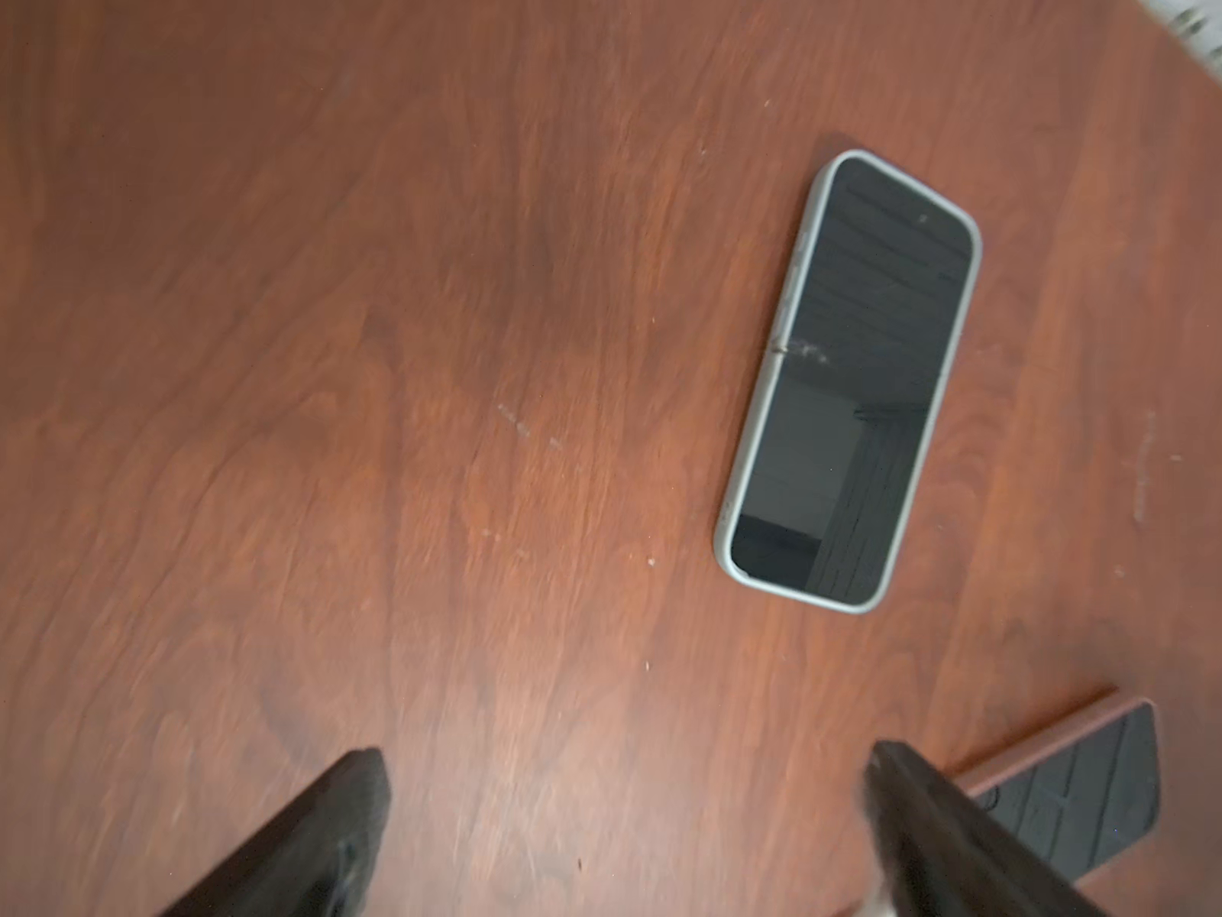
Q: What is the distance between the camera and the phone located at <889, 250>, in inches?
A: 7.7 in
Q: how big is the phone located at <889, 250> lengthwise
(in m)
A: 0.158 m
